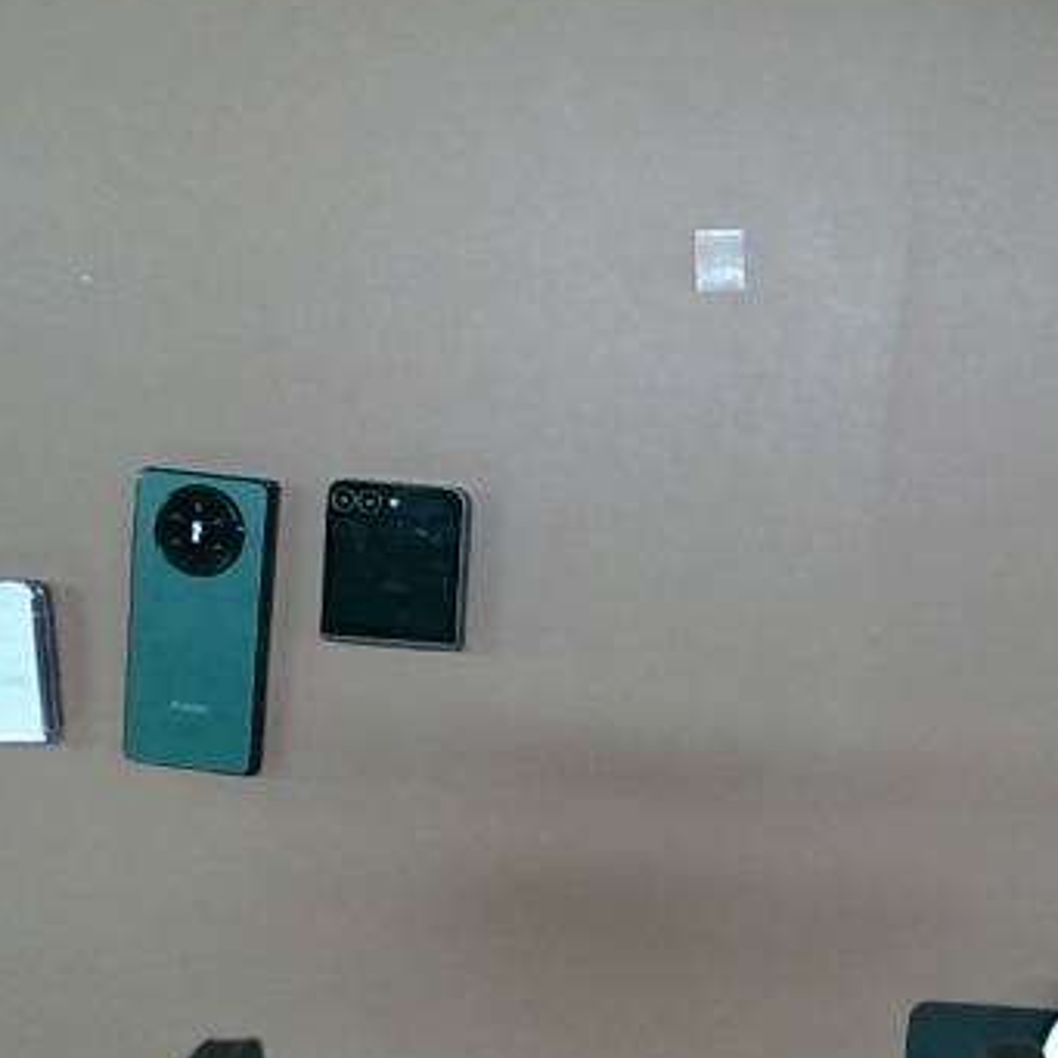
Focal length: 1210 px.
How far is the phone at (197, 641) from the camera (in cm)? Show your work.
Physical size ≈ 15.4 cm
Opposite edges: (189, 767), (208, 476)
Size in pixels = √((208 - 189)² + (767 - 476)²) = 292 px
Distance = focal length × physical size / size in pixels = 1210 × 15.4 / 292 = 63.8 cm
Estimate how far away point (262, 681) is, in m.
0.633
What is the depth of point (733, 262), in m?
0.602
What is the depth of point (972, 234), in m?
0.598
